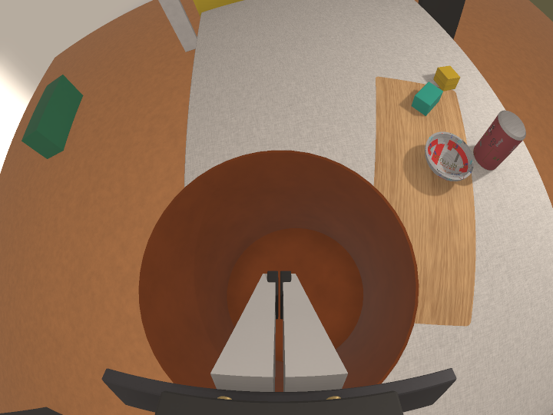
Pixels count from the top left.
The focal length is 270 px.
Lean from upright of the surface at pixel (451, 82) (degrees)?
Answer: Approx. 1 deg.
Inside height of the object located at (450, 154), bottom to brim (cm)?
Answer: Approx. 4 cm.
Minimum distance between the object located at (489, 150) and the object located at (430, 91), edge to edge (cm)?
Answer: Approx. 12 cm.
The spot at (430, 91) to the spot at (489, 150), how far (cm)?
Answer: Approx. 18 cm.
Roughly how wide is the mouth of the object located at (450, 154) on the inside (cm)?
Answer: Approx. 9 cm.
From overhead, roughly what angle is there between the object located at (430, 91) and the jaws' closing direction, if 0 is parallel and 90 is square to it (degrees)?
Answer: Approx. 42 deg.
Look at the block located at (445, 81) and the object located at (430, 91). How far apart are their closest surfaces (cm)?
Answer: Approx. 4 cm.
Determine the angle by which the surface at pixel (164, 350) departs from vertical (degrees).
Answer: Approx. 2 deg.
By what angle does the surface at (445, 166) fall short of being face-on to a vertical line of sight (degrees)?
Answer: Approx. 0 deg.
